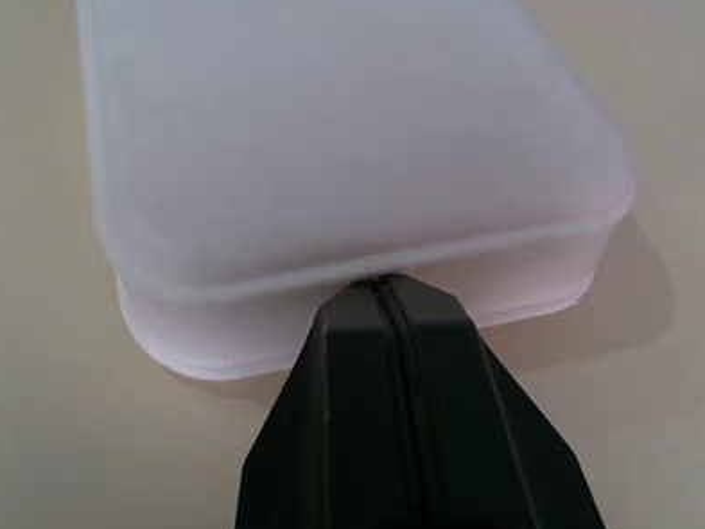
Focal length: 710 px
Q: How far would I have to move to get from the point at (142, 142) to the point at (501, 140) in a straight line?
1: 2.9 centimetres 2: 0.9 centimetres 3: 5.1 centimetres 4: 1.6 centimetres
A: 3
Q: Any idea how far the point at (232, 316) is from the point at (273, 474)?
1: 5.9 centimetres 2: 3.1 centimetres 3: 1.6 centimetres
A: 2
Q: Under 20 centimetres from the camera, the point at (142, 142)?
1: Yes 2: No
A: 1
Q: Can you see whether the point at (273, 474) or the point at (479, 268) is farther from the camera?
1: the point at (479, 268) 2: the point at (273, 474)
A: 1
Q: Find the real distance, not the image one, between the point at (205, 280) and the point at (404, 280).
A: 2.5 centimetres
